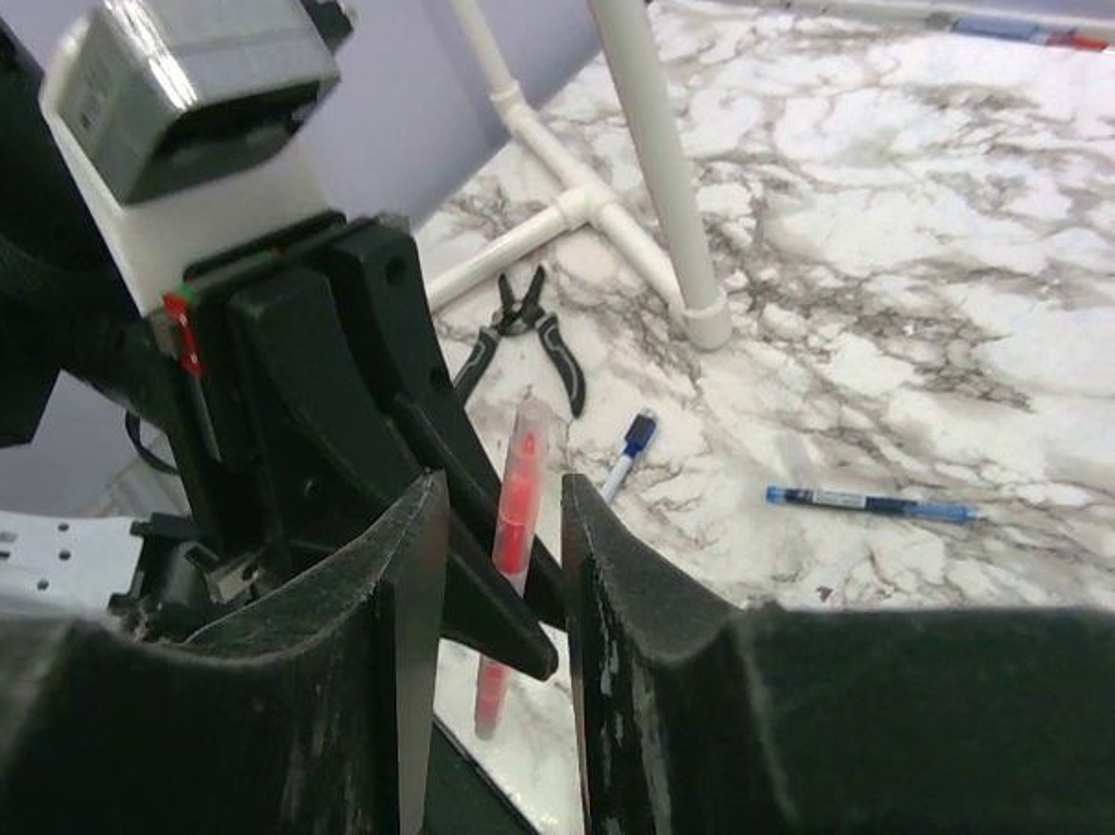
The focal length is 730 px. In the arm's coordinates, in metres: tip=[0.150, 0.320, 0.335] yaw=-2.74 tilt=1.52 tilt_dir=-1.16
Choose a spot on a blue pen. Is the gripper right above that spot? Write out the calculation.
Blue pen: at (776, 494)
Spot straight below the gripper: (730, 767)
Gap right in the image ≈ 0.056 m
Gap up in the image ≈ 0.151 m
Image right, in the arm's axes = (cos(yaw), sin(yaw)) = (cos(-2.74), sin(-2.74)) = (-0.920, -0.391)
Image up, in the arm's axes = (-sin(yaw), cos(yaw)) = (0.391, -0.920)
Move = gap right × image right + gap up × image up = 0.056 × (-0.920, -0.391) + 0.151 × (0.391, -0.920) = (0.008, -0.161) m
Target = tip + move = (0.150, 0.320) + (0.008, -0.161) = (0.158, 0.159) m
Length of the move = √(0.008² + (-0.161)²) = 0.161 m
Lined up (within 0.02 m)? 0.161 ≥ 0.02, so no
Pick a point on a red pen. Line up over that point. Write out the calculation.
Red pen: at (518, 507)
Spot straight below the gripper: (730, 767)
Gap right in the image ≈ -0.006 m
Gap up in the image ≈ 0.010 m
Image right, in the arm's axes = (cos(yaw), sin(yaw)) = (cos(-2.74), sin(-2.74)) = (-0.920, -0.391)
Image up, in the arm's axes = (-sin(yaw), cos(yaw)) = (0.391, -0.920)
Move = gap right × image right + gap up × image up = -0.006 × (-0.920, -0.391) + 0.010 × (0.391, -0.920) = (0.009, -0.007) m
Target = tip + move = (0.150, 0.320) + (0.009, -0.007) = (0.159, 0.313) m
Length of the move = √(0.009² + (-0.007)²) = 0.011 m
Lined up already (within 0.02 m)? 0.011 < 0.02, so yes
